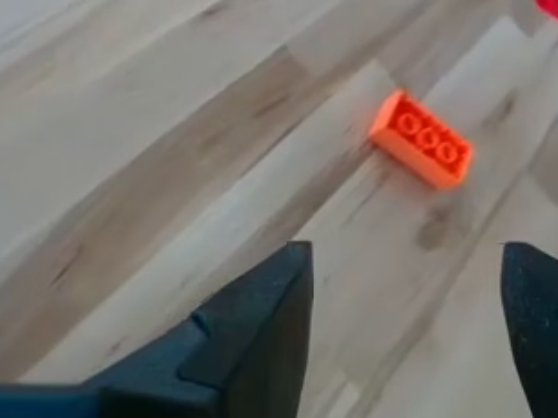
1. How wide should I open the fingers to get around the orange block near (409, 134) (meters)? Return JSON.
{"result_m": 0.037}
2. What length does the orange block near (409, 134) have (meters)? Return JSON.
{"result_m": 0.070}
